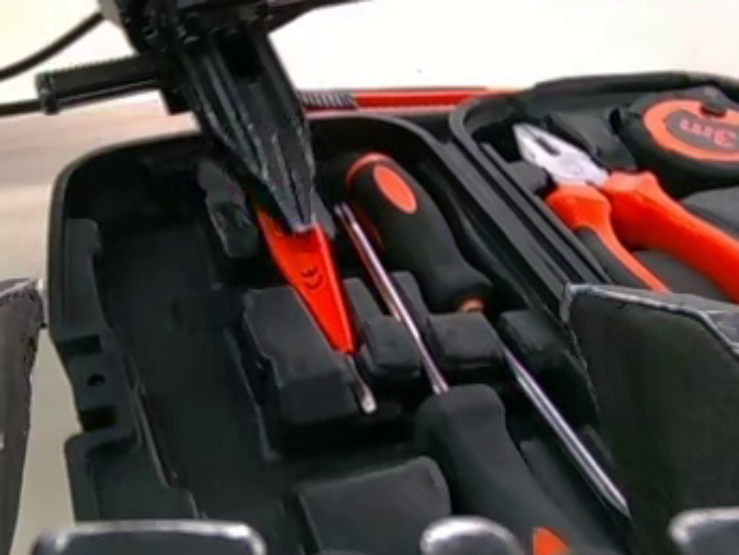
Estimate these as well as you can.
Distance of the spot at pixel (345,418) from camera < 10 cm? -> no
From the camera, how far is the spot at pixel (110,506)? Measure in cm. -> Looks like 18.3 cm.
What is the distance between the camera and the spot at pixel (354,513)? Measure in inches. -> 7.4 in.
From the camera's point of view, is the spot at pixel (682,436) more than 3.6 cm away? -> yes
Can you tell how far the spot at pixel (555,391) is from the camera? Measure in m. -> 0.236 m.
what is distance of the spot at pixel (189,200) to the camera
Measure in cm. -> Roughly 29.7 cm from the viewpoint.
